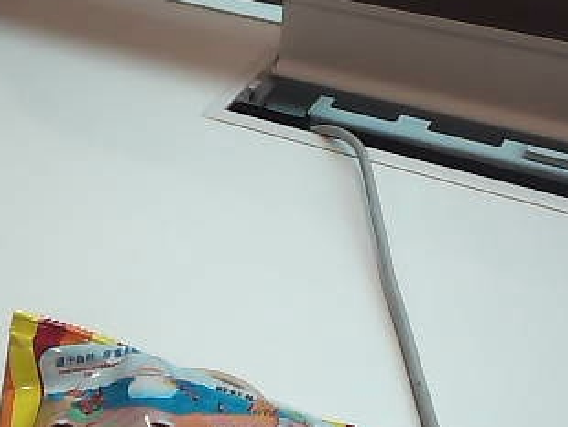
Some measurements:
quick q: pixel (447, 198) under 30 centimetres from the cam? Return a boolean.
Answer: false
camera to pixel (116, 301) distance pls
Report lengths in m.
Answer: around 0.477 metres
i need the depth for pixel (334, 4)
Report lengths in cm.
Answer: around 65.8 centimetres
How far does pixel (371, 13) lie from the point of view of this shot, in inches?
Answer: around 25.5 inches
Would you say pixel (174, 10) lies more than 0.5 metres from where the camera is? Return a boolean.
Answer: true
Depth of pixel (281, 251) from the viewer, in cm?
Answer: around 51.5 centimetres
